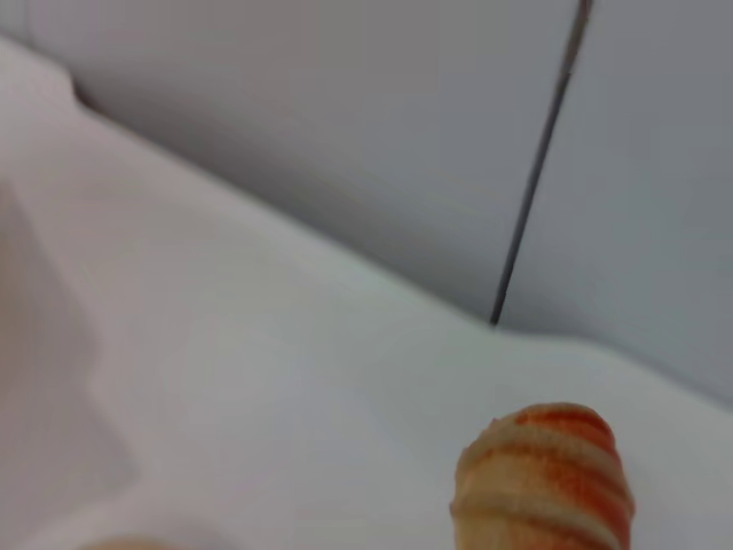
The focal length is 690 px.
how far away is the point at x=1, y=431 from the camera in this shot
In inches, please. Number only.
14.0
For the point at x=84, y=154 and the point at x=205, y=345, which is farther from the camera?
point at x=84, y=154
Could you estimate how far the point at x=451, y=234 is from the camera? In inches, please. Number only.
18.2
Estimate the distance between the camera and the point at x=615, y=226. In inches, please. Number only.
15.5
